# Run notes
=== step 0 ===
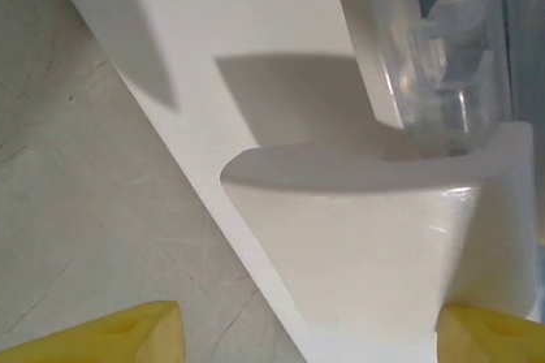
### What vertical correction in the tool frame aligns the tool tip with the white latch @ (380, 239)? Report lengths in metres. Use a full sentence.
Measured in the wrist cam image, the white latch @ (380, 239)'s vertical distance from the end effector's aim line is 0.023 m up.

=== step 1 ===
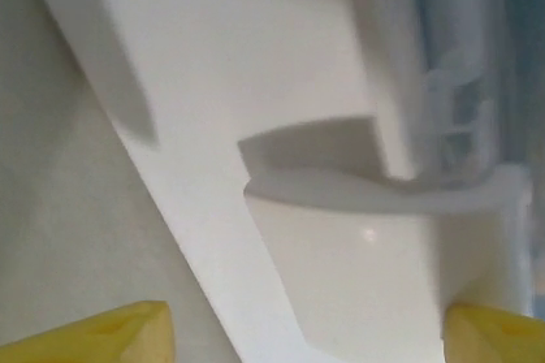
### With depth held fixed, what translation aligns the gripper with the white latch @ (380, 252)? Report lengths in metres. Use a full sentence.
The sideways and vertical offset from the gripper's axis to the white latch @ (380, 252) is 0.012 m right and 0.016 m up.

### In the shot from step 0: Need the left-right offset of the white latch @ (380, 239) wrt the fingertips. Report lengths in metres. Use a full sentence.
Measured left/right from the fingertips, the white latch @ (380, 239) sits 0.011 m right.

